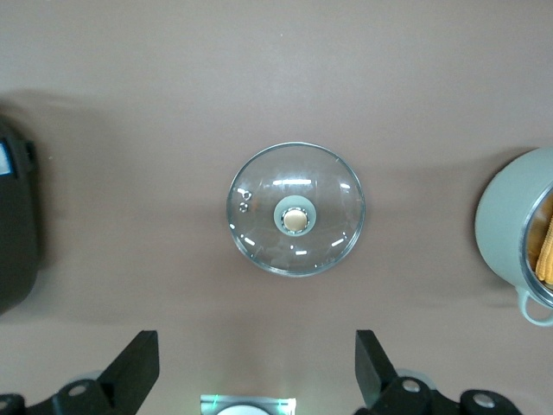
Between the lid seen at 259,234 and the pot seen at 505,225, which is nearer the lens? The pot.
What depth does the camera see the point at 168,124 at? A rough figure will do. 55 cm.
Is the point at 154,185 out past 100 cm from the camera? No.
